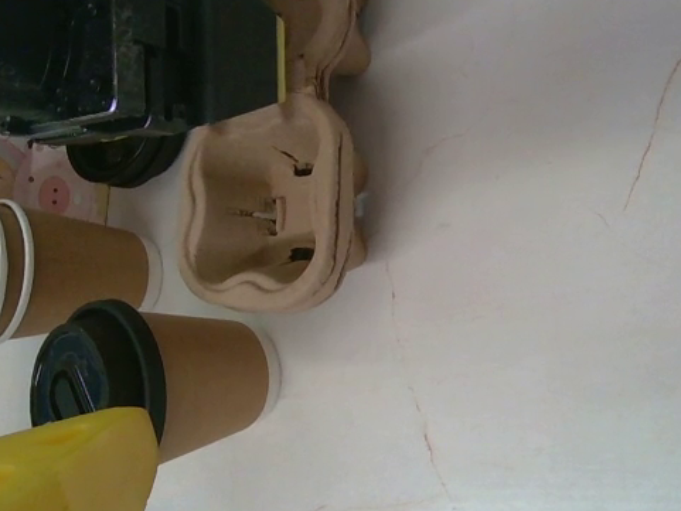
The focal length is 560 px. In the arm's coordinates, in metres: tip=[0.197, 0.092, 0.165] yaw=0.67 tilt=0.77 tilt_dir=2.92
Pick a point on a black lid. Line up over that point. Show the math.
Black lid: at (99, 360)
Where the gripper would land: (624, 358)
Error right in the image ≈ -0.198 m
Error up in the image ≈ -0.005 m
Image right, in the arm's axes = (cos(yaw), sin(yaw)) = (cos(0.67), sin(0.67)) = (0.784, 0.621)
Image up, in the arm's axes = (-sin(yaw), cos(yaw)) = (-0.621, 0.784)
Move = error right × image right + error up × image up = -0.198 × (0.784, 0.621) + (-0.005) × (-0.621, 0.784) = (-0.152, -0.127) m
Goal = tip + move = (0.197, 0.092) + (-0.152, -0.127) = (0.045, -0.035) m
Length of the move = √((-0.152)² + (-0.127)²) = 0.198 m
Lined up already (within 0.02 m)? 0.198 ≥ 0.02, so no
